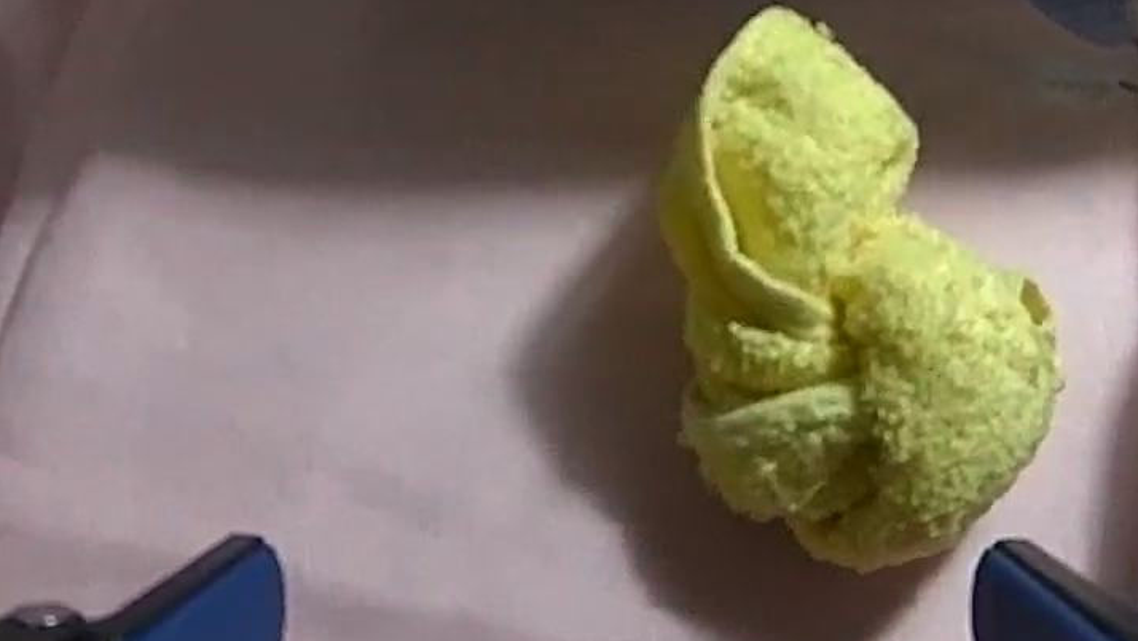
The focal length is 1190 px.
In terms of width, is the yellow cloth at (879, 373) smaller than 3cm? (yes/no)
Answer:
No.
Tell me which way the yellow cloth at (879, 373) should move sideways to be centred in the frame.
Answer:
Left.
